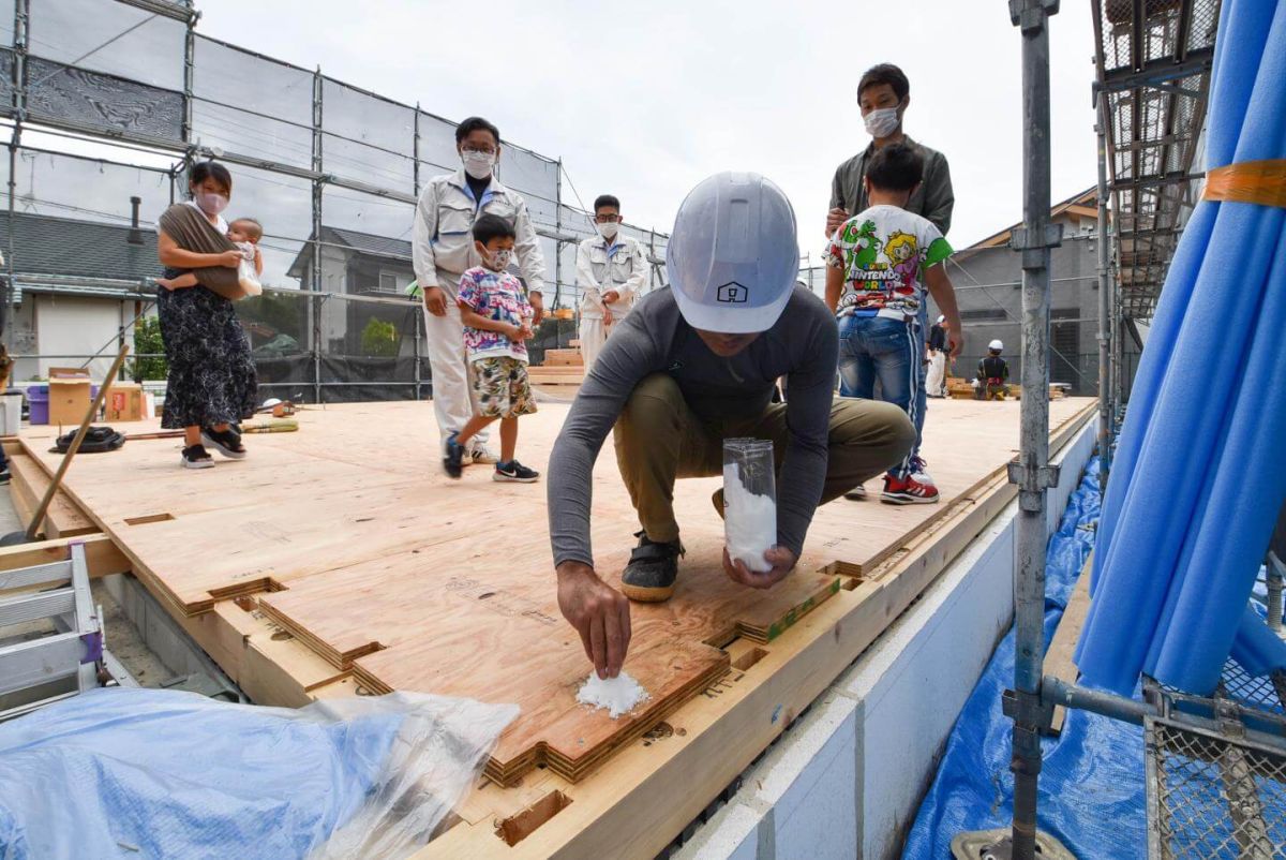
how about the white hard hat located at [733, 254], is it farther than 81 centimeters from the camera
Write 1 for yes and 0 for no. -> 1
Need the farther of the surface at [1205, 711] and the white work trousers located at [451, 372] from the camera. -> white work trousers located at [451, 372]
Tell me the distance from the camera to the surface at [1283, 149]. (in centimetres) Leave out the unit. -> 109
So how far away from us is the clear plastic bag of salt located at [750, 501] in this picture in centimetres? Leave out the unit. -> 133
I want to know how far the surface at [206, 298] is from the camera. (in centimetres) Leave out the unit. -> 303
